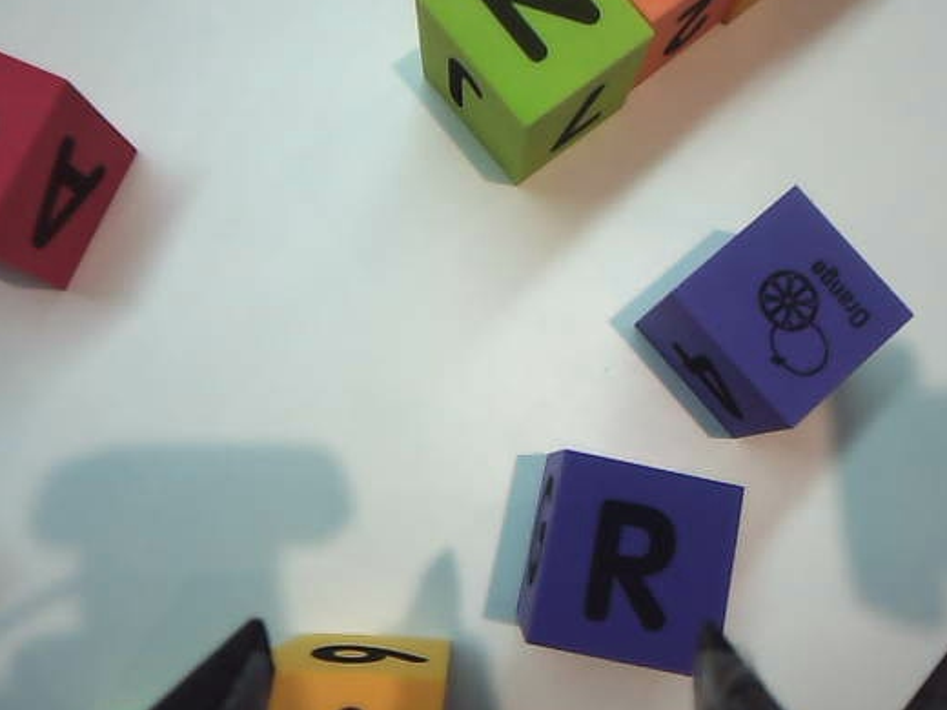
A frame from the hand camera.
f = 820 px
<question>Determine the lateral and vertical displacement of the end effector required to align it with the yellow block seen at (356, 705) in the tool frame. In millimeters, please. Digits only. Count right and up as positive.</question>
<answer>(-42, -100)</answer>
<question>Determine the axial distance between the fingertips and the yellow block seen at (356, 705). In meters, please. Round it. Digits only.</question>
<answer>0.07</answer>
